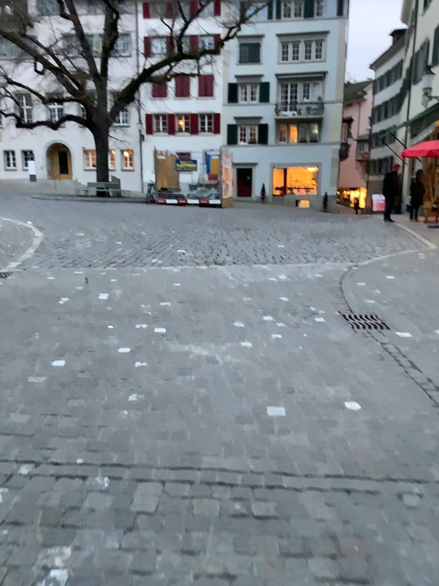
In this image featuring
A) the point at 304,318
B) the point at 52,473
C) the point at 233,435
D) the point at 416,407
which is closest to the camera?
the point at 52,473

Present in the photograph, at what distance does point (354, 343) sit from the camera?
4.09 m

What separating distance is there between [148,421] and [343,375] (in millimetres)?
1464

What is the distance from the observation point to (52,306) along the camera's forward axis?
468cm

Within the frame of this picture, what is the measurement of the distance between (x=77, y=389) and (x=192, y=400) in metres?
0.72

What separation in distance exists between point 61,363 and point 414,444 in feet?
7.53

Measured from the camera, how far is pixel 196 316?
4637 millimetres

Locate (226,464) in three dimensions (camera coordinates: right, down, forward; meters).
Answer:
(0.04, 0.83, 2.27)

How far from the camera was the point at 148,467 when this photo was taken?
222 centimetres

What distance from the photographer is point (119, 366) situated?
3389 mm

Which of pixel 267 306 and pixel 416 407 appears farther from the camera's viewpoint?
pixel 267 306

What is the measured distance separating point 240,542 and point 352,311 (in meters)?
3.44

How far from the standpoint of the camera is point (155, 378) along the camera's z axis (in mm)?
3230

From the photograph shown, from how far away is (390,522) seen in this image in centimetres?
190

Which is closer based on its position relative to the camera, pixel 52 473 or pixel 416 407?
pixel 52 473

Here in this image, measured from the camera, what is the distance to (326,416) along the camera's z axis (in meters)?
2.77

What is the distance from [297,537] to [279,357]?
76.9 inches

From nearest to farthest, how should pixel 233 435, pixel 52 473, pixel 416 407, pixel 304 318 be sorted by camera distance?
pixel 52 473 < pixel 233 435 < pixel 416 407 < pixel 304 318

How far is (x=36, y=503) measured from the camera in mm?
1949

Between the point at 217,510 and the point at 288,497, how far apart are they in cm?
31

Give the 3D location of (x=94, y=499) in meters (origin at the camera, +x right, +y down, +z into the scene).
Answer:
(-0.51, 0.87, 1.99)

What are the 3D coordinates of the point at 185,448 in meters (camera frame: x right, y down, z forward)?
(-0.16, 0.80, 2.39)
